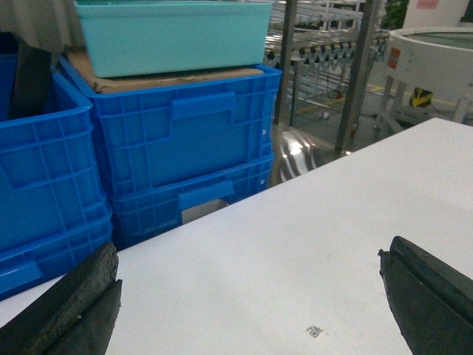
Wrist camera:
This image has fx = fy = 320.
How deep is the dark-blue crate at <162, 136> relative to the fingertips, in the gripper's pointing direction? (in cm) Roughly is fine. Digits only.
37
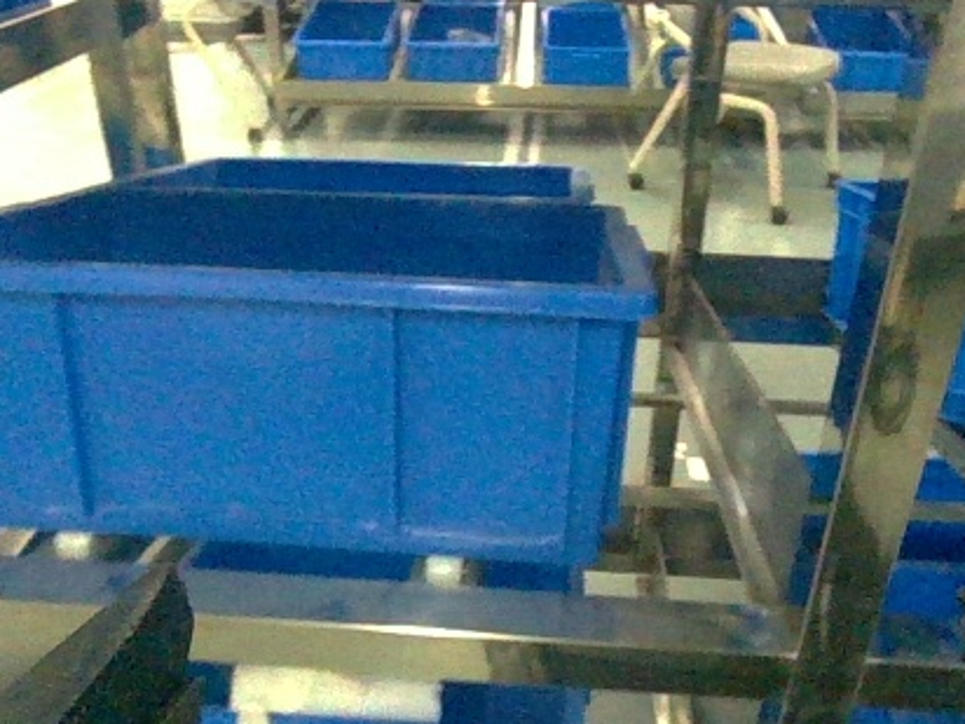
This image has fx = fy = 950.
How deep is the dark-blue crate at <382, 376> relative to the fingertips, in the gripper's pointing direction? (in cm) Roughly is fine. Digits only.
37
